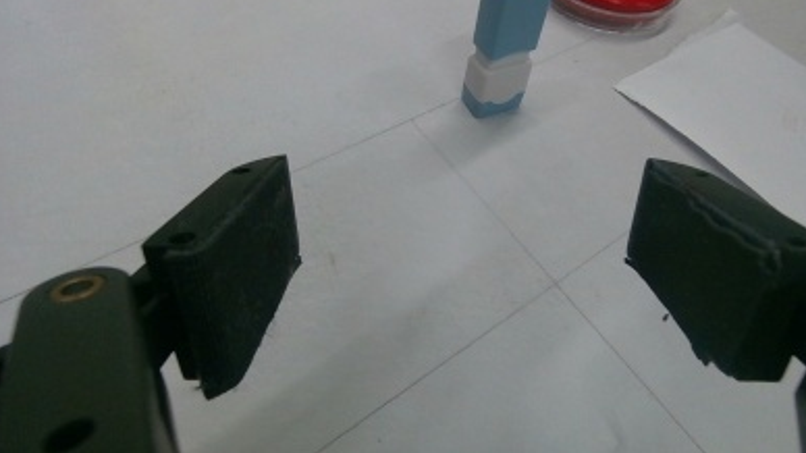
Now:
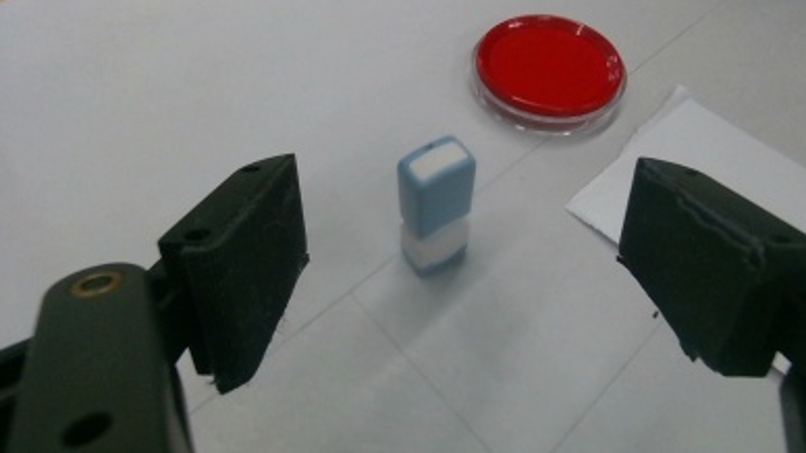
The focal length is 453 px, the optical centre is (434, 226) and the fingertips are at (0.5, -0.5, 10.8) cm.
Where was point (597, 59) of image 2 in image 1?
out of view
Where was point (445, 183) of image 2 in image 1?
out of view
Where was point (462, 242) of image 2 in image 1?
[520, 87]
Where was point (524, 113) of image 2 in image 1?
[585, 4]
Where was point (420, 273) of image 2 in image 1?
[477, 113]
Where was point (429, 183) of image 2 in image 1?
out of view
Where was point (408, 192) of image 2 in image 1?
out of view
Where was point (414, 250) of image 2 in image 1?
[478, 80]
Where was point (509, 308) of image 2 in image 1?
[556, 152]
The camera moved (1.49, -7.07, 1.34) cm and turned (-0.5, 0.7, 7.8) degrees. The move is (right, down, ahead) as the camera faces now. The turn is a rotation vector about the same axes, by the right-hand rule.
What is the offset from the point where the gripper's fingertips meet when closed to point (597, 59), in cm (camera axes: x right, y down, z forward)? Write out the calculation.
In image 1: out of view, so can't triangulate
Depth by eye ≈ 23.5 cm
Right of the camera = (x - centre x) × depth / focal length = (597 - 434) × 23.5 / 453 = 8.5 cm
Down from the camera = (y - centre y) × depth / focal length = (59 - 226) × 23.5 / 453 = -8.7 cm
From the fingertips = (right, down, depth) - fingertips = (8.5, -8.7, 23.5) - (0.5, -0.5, 10.8) = (8.0, -8.2, 12.7) cm
If I closed now, would that point be between the fingertips? no
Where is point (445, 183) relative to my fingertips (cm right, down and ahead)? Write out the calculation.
In image 1: out of view, so can't triangulate
Depth by eye ≈ 14.0 cm
Right of the camera = (x - centre x) × depth / focal length = (445 - 434) × 14.0 / 453 = 0.3 cm
Down from the camera = (y - centre y) × depth / focal length = (183 - 226) × 14.0 / 453 = -1.3 cm
From the fingertips = (right, down, depth) - fingertips = (0.3, -1.3, 14.0) - (0.5, -0.5, 10.8) = (-0.2, -0.8, 3.2) cm
If I closed now, would that point be between the fingertips? no
